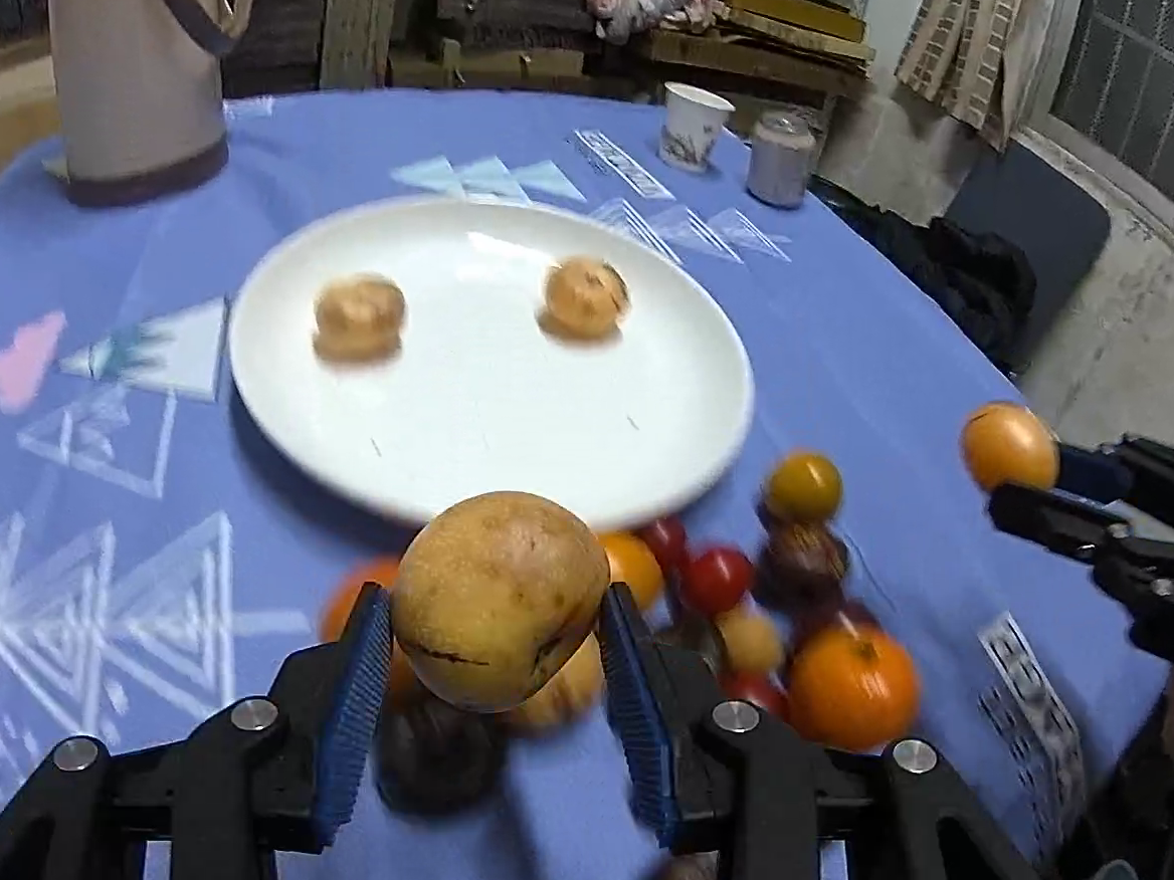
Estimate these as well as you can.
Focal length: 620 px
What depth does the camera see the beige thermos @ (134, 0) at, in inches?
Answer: 12.2 inches from the camera.
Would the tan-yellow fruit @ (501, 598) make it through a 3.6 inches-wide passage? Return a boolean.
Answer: True
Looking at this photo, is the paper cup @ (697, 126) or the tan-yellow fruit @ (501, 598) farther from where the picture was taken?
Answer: My answer is the paper cup.
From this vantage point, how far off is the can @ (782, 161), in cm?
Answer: That's 52.3 centimetres.
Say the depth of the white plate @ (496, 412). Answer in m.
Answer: Estimated at 0.289 metres.
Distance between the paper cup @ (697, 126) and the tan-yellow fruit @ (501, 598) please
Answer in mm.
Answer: I'd say 604 millimetres.
